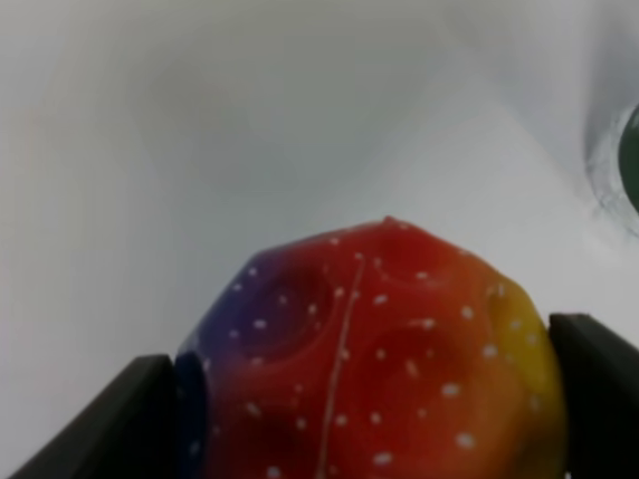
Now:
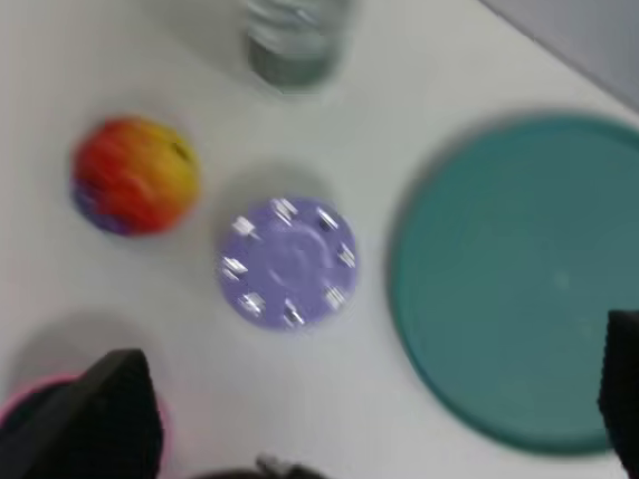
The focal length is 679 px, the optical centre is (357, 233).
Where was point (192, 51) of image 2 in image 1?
[536, 107]
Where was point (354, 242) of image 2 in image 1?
out of view
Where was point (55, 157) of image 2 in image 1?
[275, 202]
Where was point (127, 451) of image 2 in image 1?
on the gripper
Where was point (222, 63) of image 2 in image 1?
[575, 141]
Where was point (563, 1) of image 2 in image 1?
out of view
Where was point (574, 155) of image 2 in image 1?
out of view
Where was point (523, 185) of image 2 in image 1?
out of view
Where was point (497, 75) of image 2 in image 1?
out of view
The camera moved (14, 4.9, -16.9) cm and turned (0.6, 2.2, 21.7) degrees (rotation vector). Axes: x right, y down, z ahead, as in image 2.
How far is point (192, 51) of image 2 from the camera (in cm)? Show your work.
Match in image 1: (536, 107)
Lens distortion: small
Without the rotation = (536, 107) rotated by (-0.6, -2.2, -21.7) degrees = (452, 63)
Shift in x = 452 - 192 = 260 px
Pixels from centre = 452 - 357 = 95 px
Depth = (focal length * move right - pixels from centre * move ahead) / shift = (679 * 14 - 95 * (-16.9)) / 260 = (9506 - (-1605.5)) / 260 = 11111.5 / 260 = 42.7 cm
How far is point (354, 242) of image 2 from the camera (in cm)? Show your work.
Match in image 1: out of view, so can't triangulate
Estimated depth ≈ 40.4 cm
